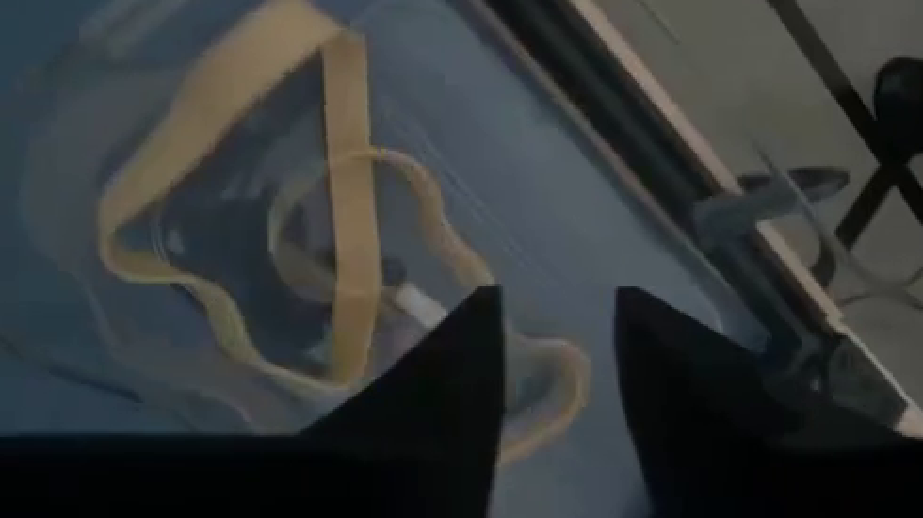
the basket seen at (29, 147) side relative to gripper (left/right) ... left
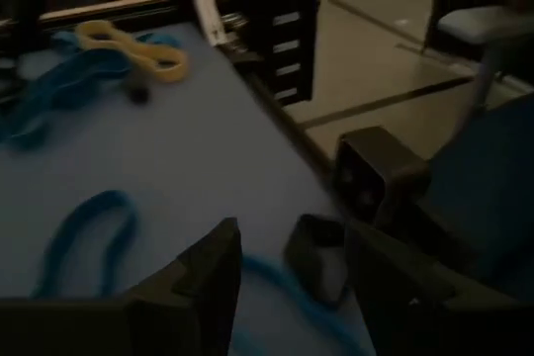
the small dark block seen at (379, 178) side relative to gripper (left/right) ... right
